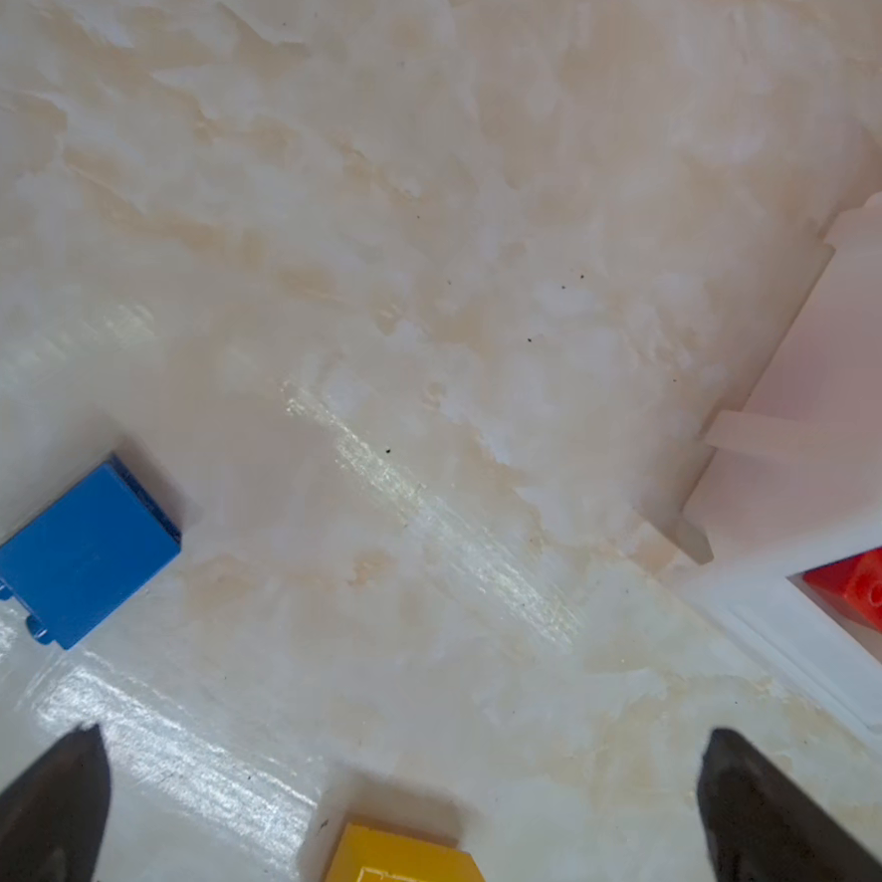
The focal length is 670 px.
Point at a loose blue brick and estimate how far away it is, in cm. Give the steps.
Pixel: (84, 552)
Opposite edges: (43, 511), (122, 603)
Span in the image = √((122 − 43)² + (603 − 511)²) = 121 px
Physical span ≈ 3.1 cm
Depth = focal length × physical span ÷ span in the image = 670 × 3.1 ÷ 121 = 17.2 cm
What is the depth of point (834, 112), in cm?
26.6
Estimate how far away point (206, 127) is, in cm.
19.6
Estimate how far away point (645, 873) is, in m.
0.262
